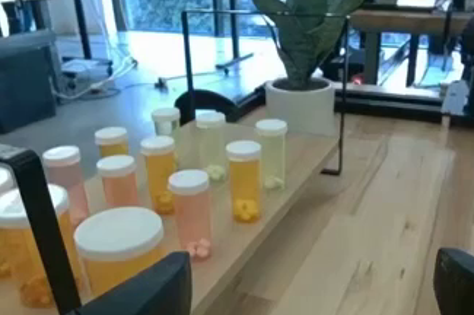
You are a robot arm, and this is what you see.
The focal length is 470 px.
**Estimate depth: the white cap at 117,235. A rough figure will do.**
Roughly 248 mm.

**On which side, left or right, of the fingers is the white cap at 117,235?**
Going by the photo, left.

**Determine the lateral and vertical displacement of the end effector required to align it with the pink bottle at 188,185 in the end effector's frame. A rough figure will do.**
Shift 63 mm left and 46 mm down.

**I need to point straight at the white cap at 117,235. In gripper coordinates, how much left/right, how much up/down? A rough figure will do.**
You'd move 91 mm left and 52 mm down.

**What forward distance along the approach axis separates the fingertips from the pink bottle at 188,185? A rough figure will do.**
Roughly 190 mm ahead of the tips.

